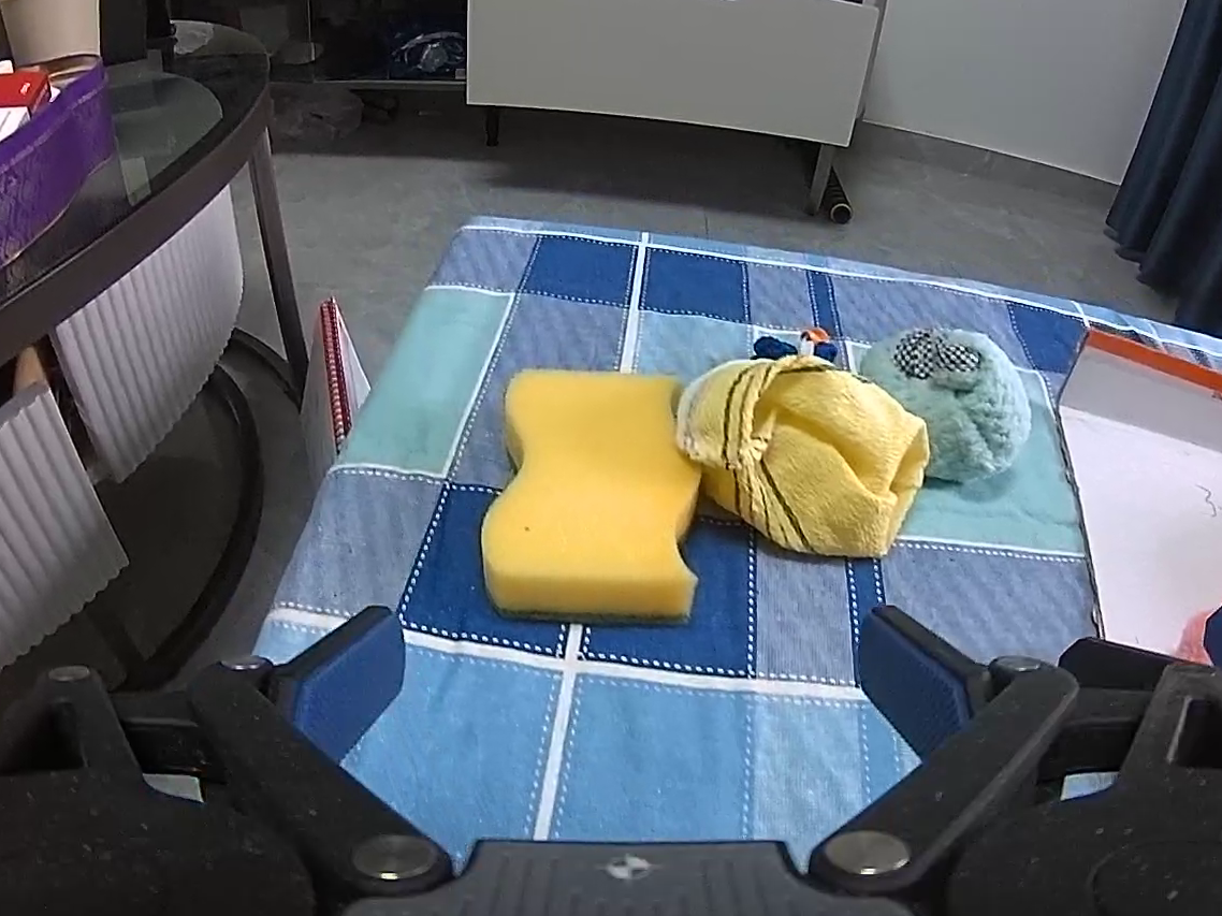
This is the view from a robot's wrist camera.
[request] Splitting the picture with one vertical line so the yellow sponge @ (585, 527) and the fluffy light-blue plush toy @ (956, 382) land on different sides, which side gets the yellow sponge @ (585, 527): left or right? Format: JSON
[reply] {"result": "left"}
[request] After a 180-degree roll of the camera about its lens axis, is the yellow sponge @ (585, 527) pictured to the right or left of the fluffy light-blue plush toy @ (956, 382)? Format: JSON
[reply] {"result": "right"}
